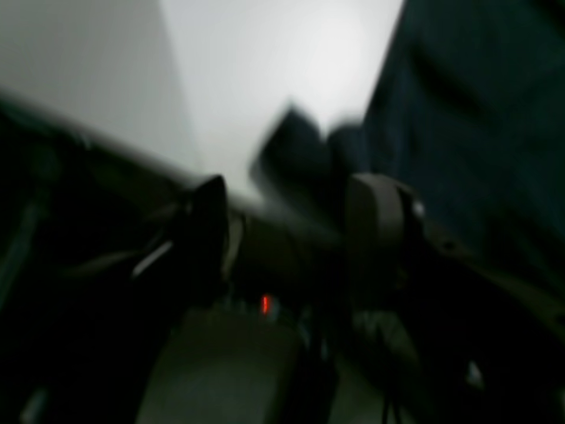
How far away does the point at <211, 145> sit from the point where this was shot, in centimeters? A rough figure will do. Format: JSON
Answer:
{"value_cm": 20}
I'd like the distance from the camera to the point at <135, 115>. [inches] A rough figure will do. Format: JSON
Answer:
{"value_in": 7}
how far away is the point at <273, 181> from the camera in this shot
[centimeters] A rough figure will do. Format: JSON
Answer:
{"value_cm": 20}
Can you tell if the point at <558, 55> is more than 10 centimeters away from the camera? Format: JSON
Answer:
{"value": true}
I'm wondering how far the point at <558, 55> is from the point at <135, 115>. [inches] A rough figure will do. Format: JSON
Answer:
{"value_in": 13}
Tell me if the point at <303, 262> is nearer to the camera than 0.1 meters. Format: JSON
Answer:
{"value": false}
